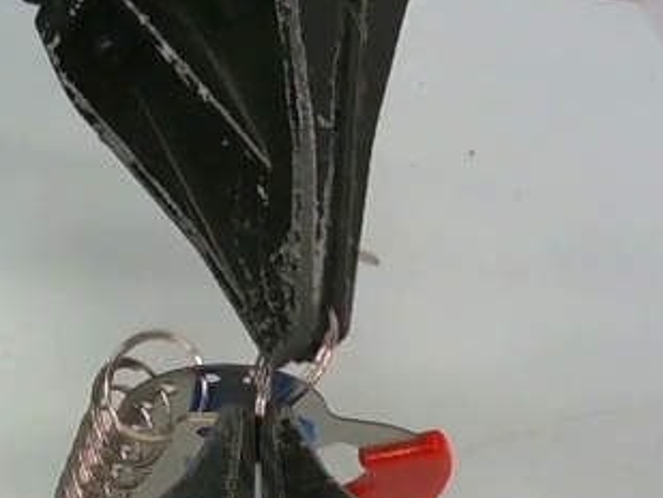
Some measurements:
In camera coordinates, pixel (578, 46) has a depth of 77 centimeters.
In camera coordinates, pixel (447, 389) has a depth of 50 centimeters.
In camera coordinates, pixel (528, 323) has a depth of 55 centimeters.
In camera coordinates, pixel (483, 372) has a depth of 52 centimeters.
In camera coordinates, pixel (46, 488) has a depth of 38 centimeters.
In camera coordinates, pixel (108, 56) has a depth of 17 centimeters.
